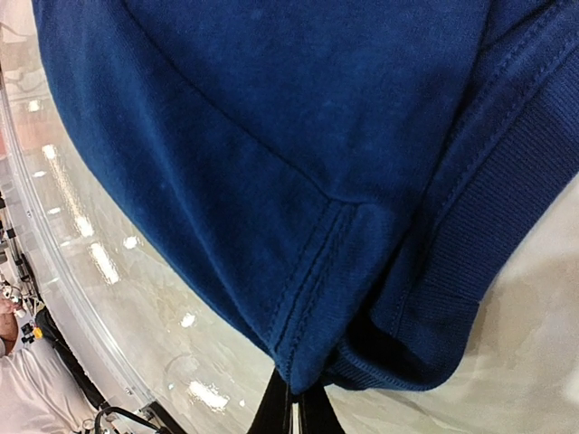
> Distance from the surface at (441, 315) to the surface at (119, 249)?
6.7 inches
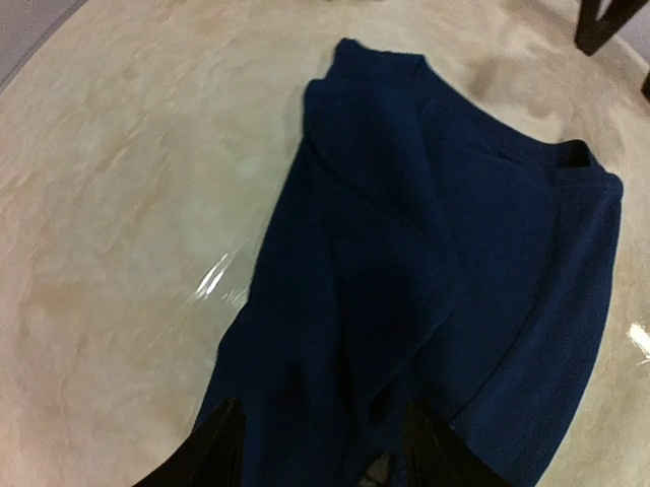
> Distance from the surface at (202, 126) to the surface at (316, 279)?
4.8 inches
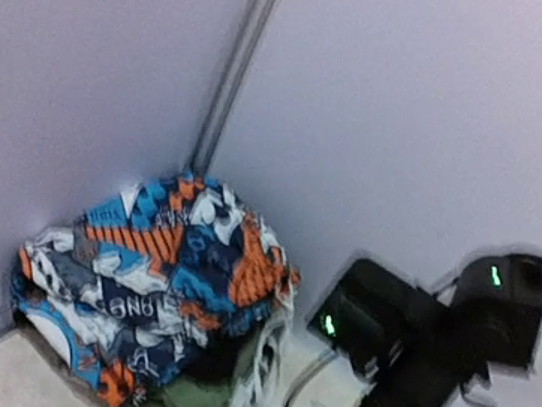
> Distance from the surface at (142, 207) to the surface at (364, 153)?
10.9 inches
